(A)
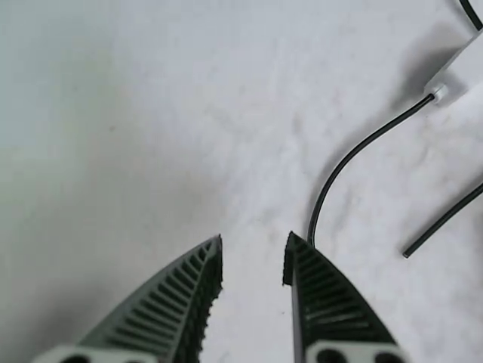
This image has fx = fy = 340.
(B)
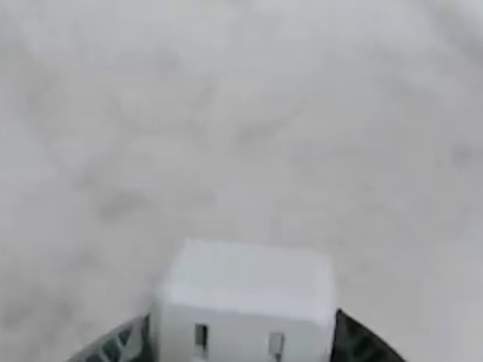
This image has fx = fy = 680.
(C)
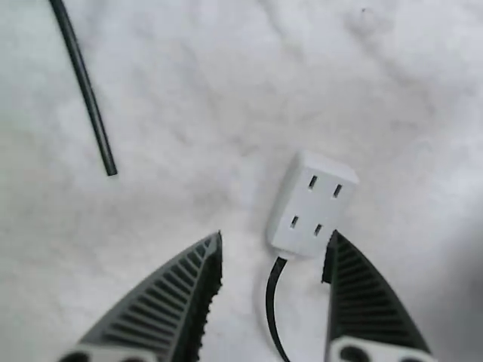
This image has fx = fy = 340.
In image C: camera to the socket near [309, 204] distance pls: That's 155 millimetres.
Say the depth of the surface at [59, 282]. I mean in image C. About 202 millimetres from the camera.
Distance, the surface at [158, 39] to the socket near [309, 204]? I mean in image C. approx 101 millimetres
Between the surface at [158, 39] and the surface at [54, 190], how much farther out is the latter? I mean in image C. The gap is 28 millimetres.
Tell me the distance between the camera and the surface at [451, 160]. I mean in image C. I'd say 167 millimetres.
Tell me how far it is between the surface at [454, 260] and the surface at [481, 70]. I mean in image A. It comes to 99 millimetres.
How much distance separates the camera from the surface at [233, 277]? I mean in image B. Approximately 110 millimetres.
